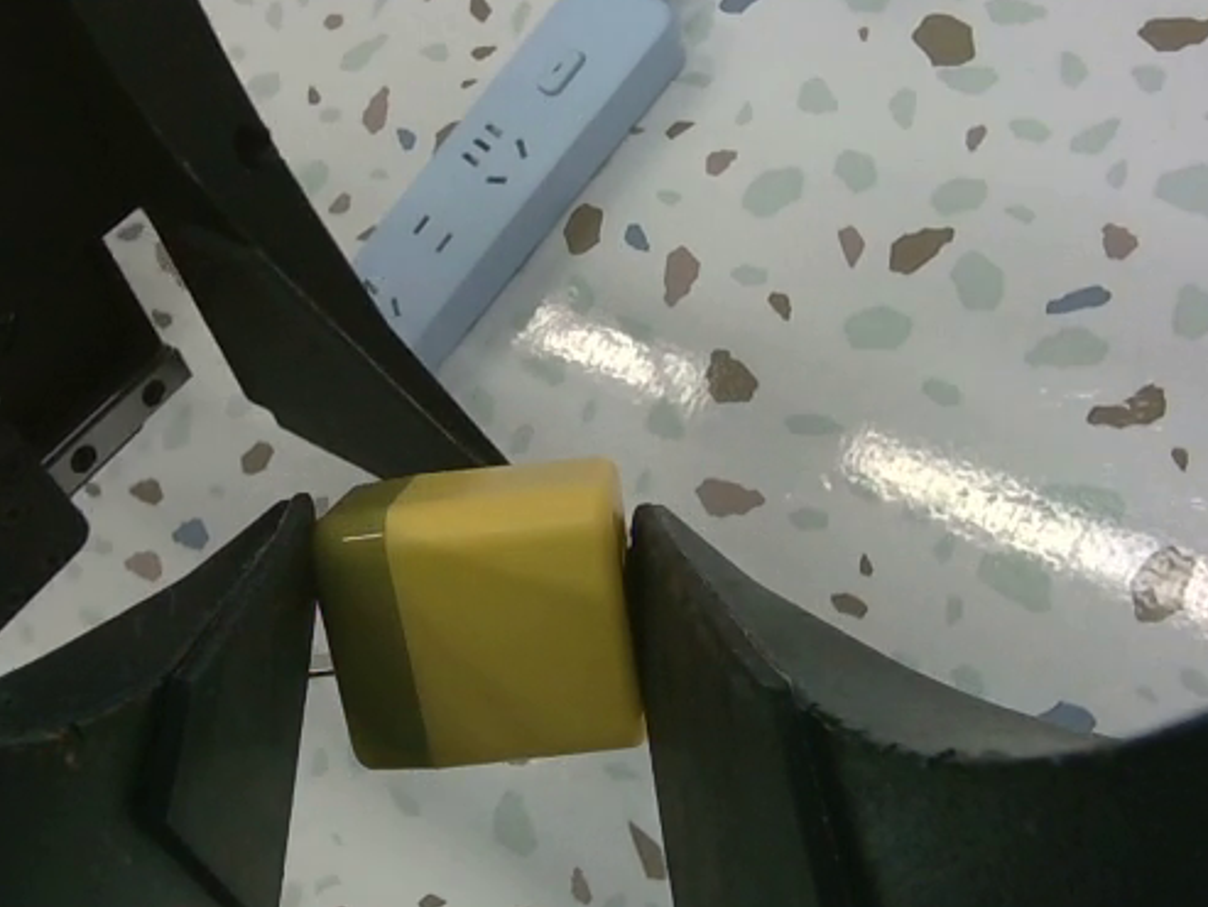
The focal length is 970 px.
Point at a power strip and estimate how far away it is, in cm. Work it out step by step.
Pixel: (559, 106)
Edge pixels: (465, 117), (570, 202)
Size in the image = √((570 − 465)² + (202 − 117)²) = 135 px
True size ≈ 4.8 cm
Depth = focal length × true size / size in the image = 970 × 4.8 / 135 = 34.5 cm
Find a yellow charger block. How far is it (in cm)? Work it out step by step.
Pixel: (469, 584)
Edge pixels: (328, 632), (623, 601)
Size in the image = √((623 − 328)² + (632 − 601)²) = 297 px
True size ≈ 4.2 cm
Depth = focal length × true size / size in the image = 970 × 4.2 / 297 = 13.7 cm
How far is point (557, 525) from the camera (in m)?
0.131
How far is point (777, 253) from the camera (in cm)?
31.3
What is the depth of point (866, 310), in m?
0.297
